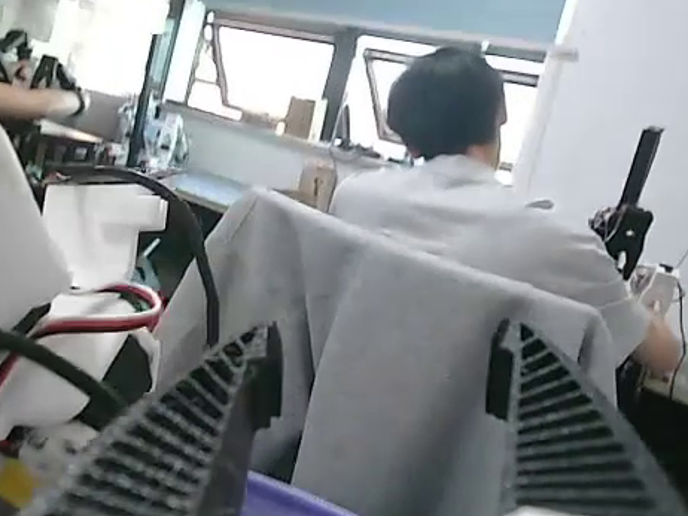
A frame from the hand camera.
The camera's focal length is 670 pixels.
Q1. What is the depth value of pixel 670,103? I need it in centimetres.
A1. 184.6

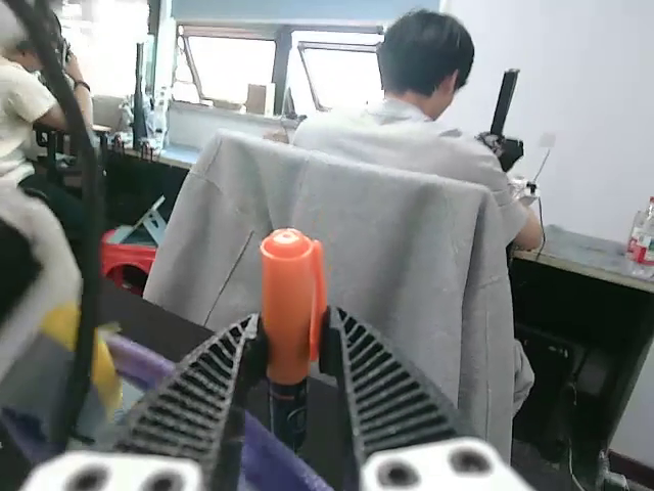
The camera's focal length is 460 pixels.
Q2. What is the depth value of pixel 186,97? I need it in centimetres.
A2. 253.4

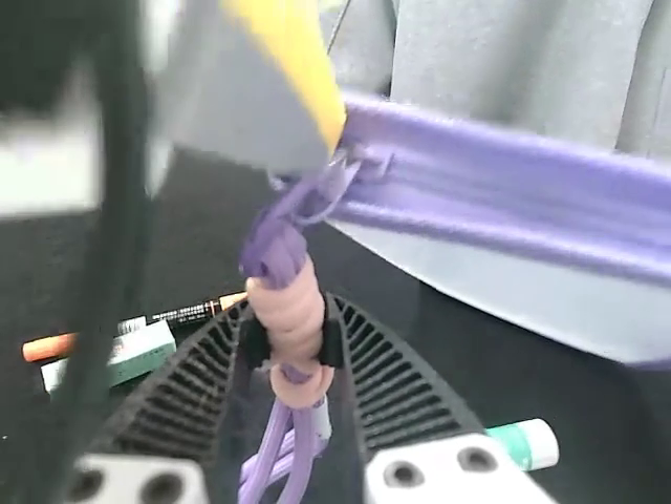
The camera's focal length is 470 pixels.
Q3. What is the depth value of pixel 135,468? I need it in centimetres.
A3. 7.1

